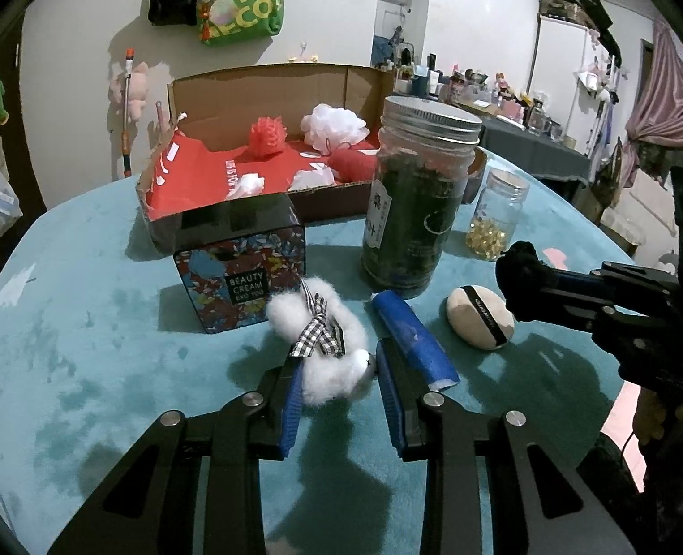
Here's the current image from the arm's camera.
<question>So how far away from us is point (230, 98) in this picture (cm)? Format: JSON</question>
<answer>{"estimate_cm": 33.2}</answer>
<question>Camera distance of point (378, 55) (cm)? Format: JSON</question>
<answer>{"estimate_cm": 291.2}</answer>
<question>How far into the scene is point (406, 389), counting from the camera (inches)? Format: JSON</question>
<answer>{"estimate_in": 3.3}</answer>
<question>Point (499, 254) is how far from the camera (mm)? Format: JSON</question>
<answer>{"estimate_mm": 233}</answer>
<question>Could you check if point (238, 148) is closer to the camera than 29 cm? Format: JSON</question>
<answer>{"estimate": false}</answer>
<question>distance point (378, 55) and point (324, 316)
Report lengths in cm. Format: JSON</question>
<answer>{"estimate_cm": 420.7}</answer>
